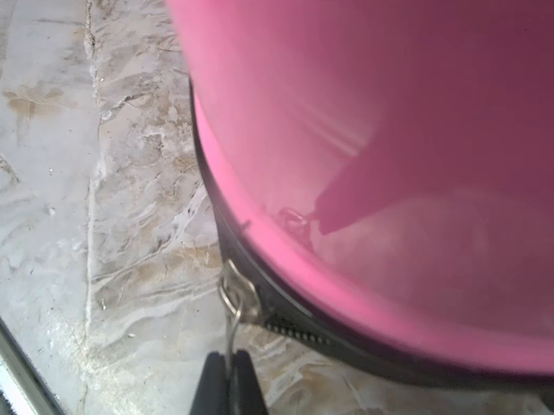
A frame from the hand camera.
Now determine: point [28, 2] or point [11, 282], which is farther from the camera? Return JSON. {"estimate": "point [28, 2]"}
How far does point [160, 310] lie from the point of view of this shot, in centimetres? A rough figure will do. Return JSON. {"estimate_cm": 21}
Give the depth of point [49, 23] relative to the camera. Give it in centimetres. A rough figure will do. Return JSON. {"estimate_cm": 29}
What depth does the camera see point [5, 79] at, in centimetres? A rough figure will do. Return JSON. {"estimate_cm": 27}
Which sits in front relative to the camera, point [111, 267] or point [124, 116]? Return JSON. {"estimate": "point [111, 267]"}
